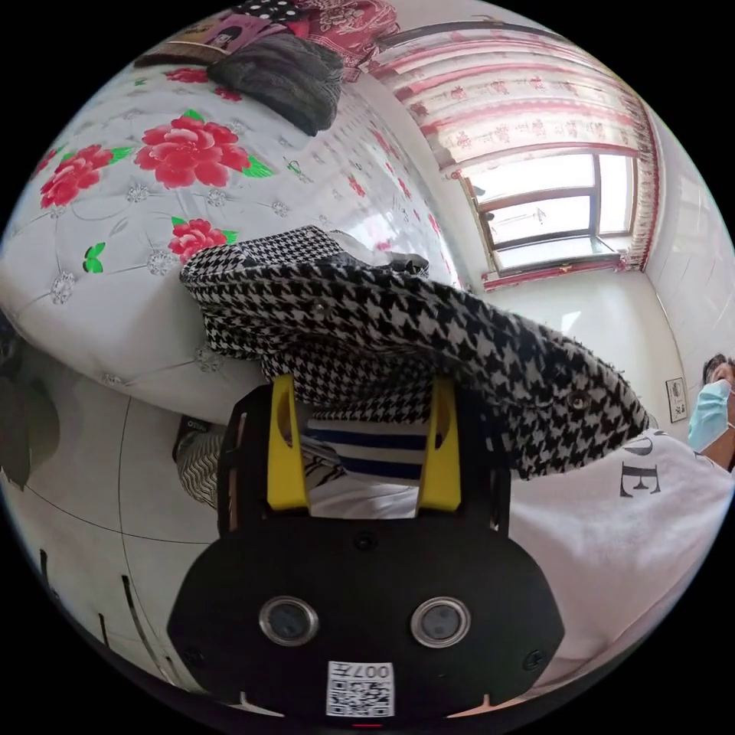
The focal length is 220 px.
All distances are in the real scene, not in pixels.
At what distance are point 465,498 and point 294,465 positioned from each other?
61 mm

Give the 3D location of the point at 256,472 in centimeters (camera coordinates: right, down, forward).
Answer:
(-4.2, 3.5, 6.6)

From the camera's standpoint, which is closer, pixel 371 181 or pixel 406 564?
pixel 406 564

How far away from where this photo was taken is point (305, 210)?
0.31 meters

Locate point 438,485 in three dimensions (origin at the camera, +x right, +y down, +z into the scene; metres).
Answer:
(0.023, 0.038, 0.066)

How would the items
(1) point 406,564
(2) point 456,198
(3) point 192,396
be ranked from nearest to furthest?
(1) point 406,564 → (3) point 192,396 → (2) point 456,198

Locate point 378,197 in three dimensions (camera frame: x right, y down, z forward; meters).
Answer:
(0.025, -0.619, 0.600)

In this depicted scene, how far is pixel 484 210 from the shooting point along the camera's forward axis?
1539 mm

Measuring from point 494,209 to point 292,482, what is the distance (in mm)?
2454

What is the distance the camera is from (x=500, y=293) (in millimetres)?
2122

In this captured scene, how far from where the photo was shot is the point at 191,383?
164 mm

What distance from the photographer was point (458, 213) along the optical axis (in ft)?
5.03

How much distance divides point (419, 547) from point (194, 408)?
224 millimetres

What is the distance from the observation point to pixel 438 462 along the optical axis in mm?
73

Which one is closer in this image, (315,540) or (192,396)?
(315,540)

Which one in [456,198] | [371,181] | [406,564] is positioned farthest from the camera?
[456,198]

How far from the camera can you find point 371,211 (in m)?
0.54

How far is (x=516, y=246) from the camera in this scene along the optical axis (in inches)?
69.30

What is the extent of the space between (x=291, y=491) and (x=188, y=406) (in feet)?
0.59

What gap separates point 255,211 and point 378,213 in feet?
1.59

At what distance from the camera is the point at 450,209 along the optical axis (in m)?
1.51

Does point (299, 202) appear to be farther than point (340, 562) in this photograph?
Yes
